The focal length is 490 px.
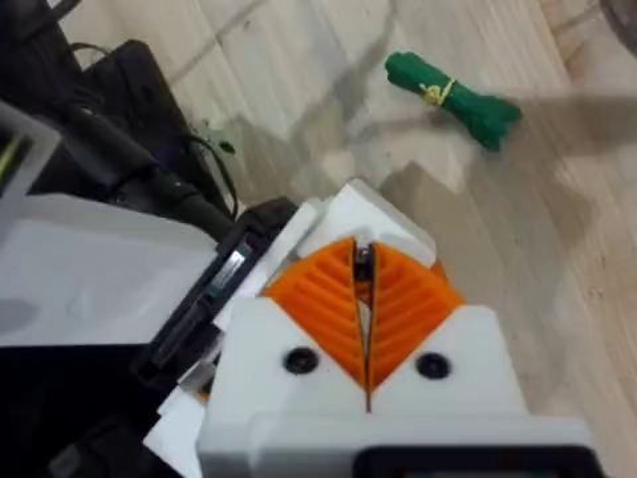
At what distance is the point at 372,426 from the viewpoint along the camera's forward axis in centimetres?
10.1

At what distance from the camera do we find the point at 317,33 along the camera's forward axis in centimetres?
37.3

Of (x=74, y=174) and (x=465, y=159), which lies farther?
(x=465, y=159)

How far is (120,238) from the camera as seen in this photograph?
0.19 metres

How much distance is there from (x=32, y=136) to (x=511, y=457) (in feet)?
0.48

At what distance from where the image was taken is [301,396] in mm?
116

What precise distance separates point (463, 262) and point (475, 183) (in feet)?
0.21

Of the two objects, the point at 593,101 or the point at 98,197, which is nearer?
the point at 98,197

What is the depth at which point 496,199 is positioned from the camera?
359 millimetres

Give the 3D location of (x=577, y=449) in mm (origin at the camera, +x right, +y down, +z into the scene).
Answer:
(51, 41, 92)

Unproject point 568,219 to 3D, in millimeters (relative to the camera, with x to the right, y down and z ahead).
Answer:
(185, -14, 345)

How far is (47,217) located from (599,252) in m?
0.34

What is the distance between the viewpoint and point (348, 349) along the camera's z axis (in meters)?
0.13

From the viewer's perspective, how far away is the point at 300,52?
15.00 inches

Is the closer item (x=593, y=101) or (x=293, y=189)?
(x=593, y=101)

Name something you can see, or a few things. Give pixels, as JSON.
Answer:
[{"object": "screw", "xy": [361, 263]}]

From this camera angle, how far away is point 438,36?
0.34 metres

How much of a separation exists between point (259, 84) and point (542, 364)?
321 mm
